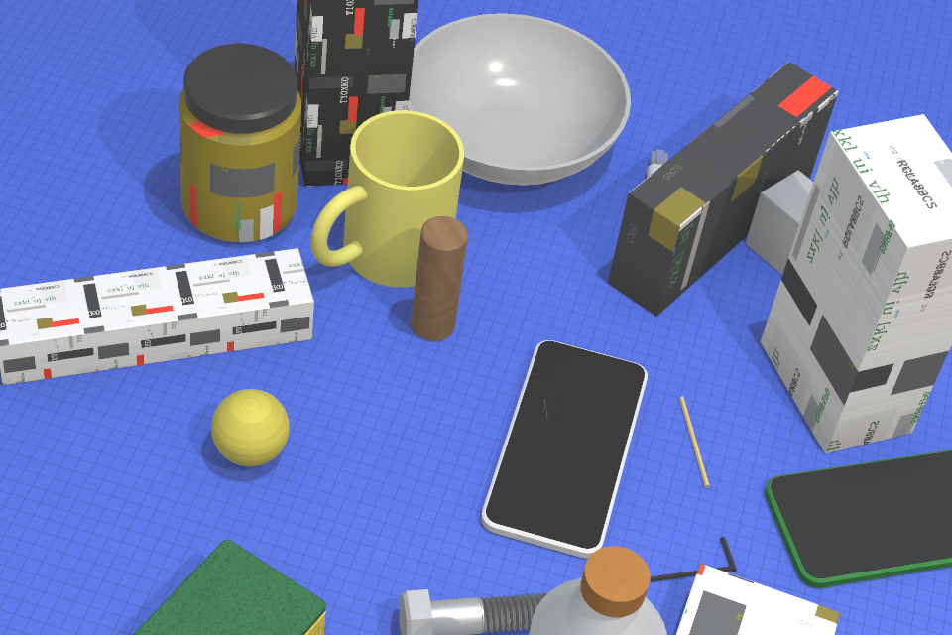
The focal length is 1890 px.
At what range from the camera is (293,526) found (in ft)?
3.49

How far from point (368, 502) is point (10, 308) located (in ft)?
0.78

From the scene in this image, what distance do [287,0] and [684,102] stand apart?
29.5cm

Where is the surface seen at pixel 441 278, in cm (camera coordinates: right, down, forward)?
(-2.0, -2.3, 112.0)

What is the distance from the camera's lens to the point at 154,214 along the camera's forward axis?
3.969 ft

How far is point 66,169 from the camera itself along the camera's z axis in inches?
48.36

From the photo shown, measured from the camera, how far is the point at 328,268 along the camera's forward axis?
3.920 ft

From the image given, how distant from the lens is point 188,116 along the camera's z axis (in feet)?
3.73

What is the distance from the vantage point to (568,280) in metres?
1.21

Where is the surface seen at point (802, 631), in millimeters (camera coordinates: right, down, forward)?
(176, 169, 1017)

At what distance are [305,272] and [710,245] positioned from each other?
25.7 cm

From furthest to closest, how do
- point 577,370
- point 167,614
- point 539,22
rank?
point 539,22 → point 577,370 → point 167,614

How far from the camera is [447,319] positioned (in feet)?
3.78

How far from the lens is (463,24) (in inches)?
51.03

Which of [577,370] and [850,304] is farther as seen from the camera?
[577,370]

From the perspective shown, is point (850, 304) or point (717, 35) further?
point (717, 35)

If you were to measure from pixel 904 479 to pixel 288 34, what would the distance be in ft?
1.75
